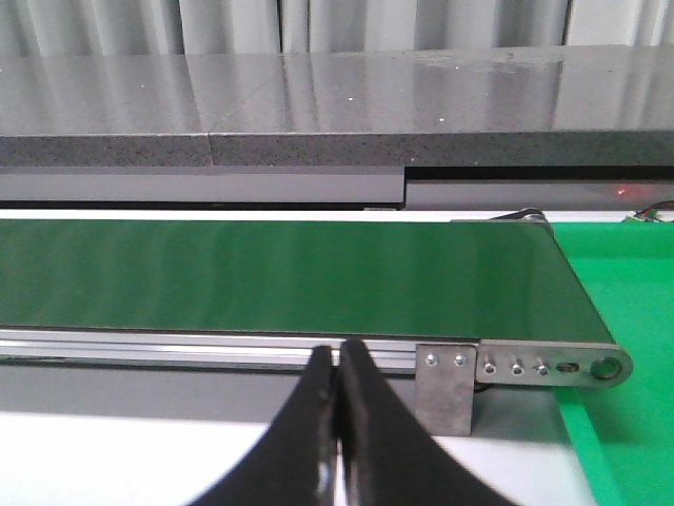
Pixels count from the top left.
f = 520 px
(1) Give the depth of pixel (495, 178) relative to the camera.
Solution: Pixel (495, 178) appears at a camera distance of 59.5 cm.
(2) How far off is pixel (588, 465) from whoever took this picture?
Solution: The scene depth at pixel (588, 465) is 26.5 cm.
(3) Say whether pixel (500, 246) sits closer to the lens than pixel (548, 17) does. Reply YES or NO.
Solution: YES
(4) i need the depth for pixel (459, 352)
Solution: Pixel (459, 352) has a depth from the camera of 29.1 cm.
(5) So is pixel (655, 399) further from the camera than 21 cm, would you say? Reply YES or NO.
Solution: YES
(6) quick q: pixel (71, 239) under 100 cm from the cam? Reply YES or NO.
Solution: YES
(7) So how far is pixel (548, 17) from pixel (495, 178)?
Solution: The straight-line distance between pixel (548, 17) and pixel (495, 178) is 65.0 cm.
